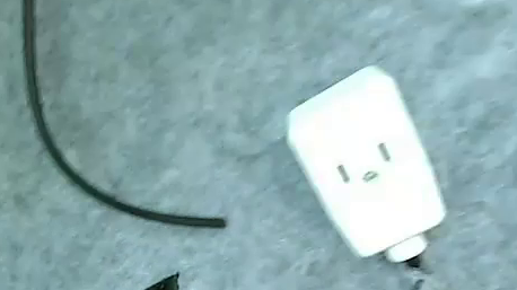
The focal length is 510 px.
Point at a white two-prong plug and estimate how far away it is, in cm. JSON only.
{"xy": [355, 141], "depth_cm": 14.2}
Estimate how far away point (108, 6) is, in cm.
16.0
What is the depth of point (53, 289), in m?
0.193
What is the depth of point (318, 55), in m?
0.157
